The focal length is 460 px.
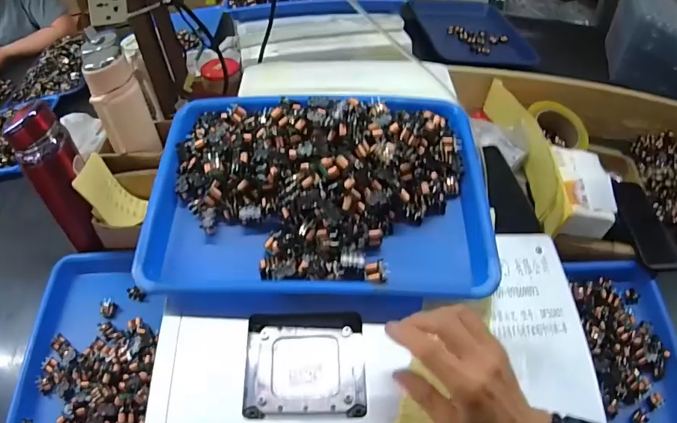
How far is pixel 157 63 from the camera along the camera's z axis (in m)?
0.644

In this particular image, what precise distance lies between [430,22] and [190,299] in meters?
0.950

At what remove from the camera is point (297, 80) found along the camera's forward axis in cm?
61.0

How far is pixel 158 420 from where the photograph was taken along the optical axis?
313 mm

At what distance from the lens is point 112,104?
0.552 metres

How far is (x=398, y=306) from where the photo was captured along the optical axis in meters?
0.392

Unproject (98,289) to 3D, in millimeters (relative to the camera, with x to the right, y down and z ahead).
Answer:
(-326, 100, 557)

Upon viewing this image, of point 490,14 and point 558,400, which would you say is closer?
point 558,400

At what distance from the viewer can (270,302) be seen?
38.7 cm

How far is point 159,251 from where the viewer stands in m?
0.420

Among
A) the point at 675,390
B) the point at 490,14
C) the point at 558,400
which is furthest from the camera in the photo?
the point at 490,14

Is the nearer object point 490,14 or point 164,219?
point 164,219

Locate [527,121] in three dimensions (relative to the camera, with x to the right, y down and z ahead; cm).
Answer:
(29.2, -14.5, 65.6)

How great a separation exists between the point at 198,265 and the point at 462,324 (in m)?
0.250

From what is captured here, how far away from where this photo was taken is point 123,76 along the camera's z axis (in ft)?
1.817

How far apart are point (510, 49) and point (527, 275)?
0.798 metres

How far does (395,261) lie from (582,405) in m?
0.213

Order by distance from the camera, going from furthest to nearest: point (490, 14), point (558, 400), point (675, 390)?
point (490, 14) → point (675, 390) → point (558, 400)

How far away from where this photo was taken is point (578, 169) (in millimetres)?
582

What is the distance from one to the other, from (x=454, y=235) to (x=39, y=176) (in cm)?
49.4

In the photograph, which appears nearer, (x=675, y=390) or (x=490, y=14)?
(x=675, y=390)

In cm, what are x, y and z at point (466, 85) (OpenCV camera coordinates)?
(22.2, -21.9, 74.7)

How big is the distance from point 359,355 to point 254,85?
39.2cm
